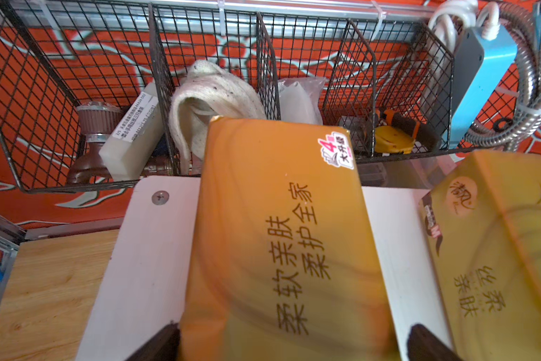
- How far does the TCP still need to travel forward to reach the level of the gold tissue packs seen at (278, 251)?
- 10 mm
- How far does the TCP still need to travel forward to reach the level of the cloth seen at (204, 94)?
- 142 mm
- How far does the TCP still need to travel forward to reach the level of the hose seen at (530, 80)?
- 208 mm
- Say whether the arm needs to shift left or right to align with the hose seen at (530, 80).
- Right
- The gripper needs to line up with the cloth seen at (204, 94); what side-to-side move does that take?
- Left 68 mm
